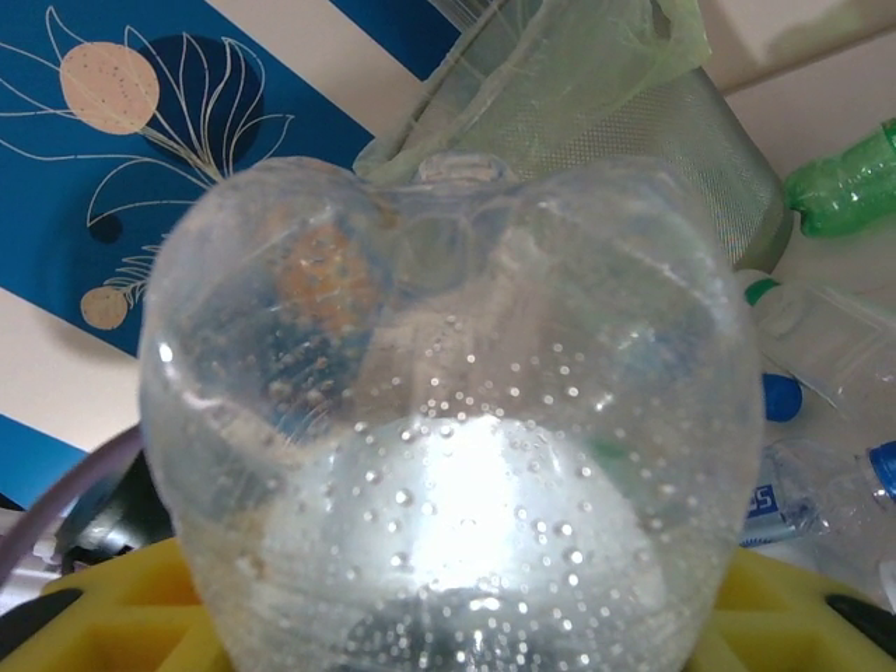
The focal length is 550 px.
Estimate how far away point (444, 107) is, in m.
0.56
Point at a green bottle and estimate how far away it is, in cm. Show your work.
Pixel: (842, 192)
Endpoints: (838, 155), (873, 222)
Apparent size = sqrt((873 - 838)**2 + (222 - 155)**2) = 76 px
Real size ~ 5.4 cm
Depth = focal length * real size / apparent size = 550 * 5.4 / 76 = 39.1 cm
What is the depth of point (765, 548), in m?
0.29
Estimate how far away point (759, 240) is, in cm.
44.4
